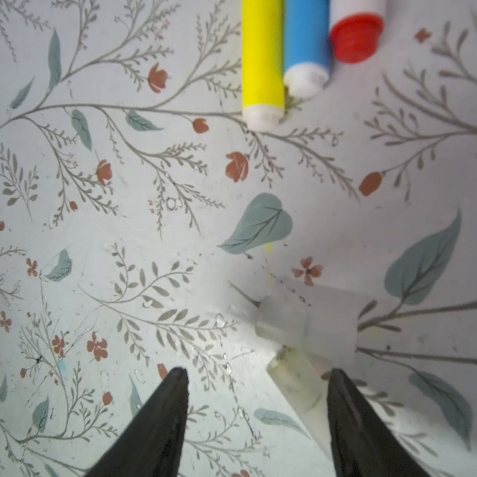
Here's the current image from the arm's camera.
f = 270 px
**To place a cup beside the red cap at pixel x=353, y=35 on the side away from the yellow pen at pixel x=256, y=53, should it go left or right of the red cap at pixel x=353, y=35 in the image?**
Right.

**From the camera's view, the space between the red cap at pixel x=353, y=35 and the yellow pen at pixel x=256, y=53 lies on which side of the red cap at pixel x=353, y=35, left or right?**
Left.

